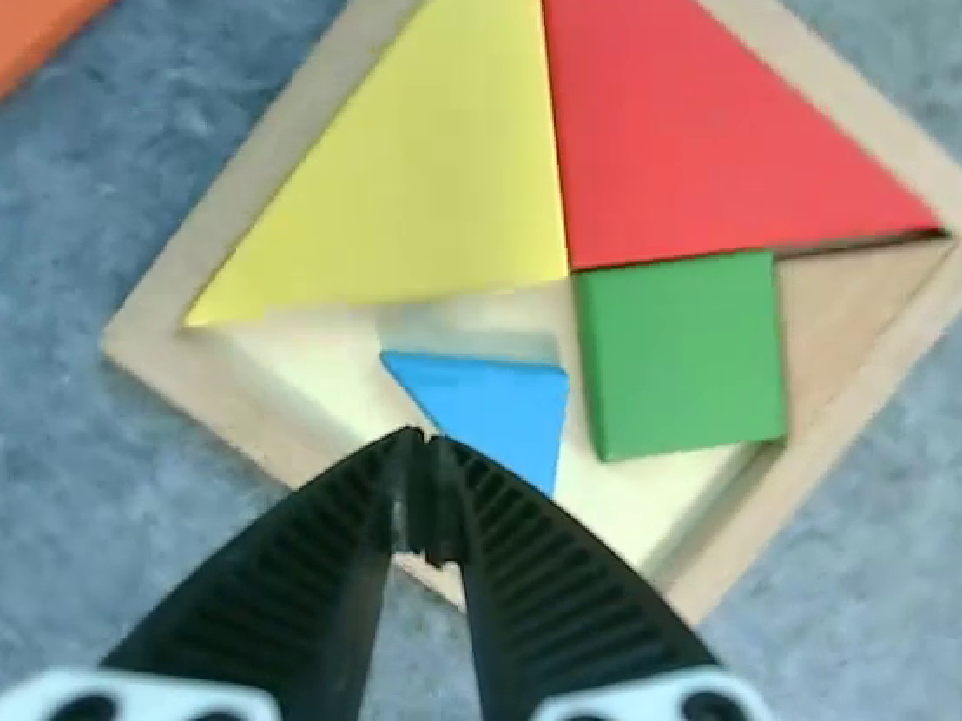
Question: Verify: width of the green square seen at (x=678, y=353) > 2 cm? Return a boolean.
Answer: True

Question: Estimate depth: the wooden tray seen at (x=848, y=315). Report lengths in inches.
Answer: 6 in

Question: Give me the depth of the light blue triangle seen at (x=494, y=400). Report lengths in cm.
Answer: 14 cm

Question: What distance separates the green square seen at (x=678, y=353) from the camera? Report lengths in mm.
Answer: 140 mm

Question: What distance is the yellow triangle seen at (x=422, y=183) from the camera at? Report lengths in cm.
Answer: 13 cm

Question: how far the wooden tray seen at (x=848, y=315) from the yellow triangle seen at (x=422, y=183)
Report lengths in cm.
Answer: 8 cm

